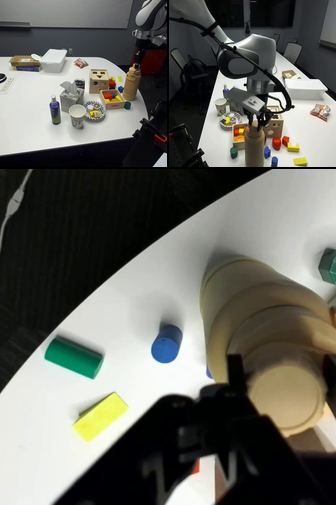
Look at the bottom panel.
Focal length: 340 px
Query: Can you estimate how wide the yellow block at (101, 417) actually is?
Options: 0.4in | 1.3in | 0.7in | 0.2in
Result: 1.3in
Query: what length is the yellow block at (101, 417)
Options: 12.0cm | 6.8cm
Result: 6.8cm
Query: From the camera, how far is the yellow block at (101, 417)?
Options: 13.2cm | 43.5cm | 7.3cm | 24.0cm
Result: 43.5cm
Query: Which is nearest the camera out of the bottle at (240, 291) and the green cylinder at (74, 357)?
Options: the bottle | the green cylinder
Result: the bottle
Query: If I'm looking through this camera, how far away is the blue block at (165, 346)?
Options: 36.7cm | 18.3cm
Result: 36.7cm
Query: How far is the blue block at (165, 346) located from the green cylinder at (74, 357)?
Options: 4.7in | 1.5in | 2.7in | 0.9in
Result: 4.7in
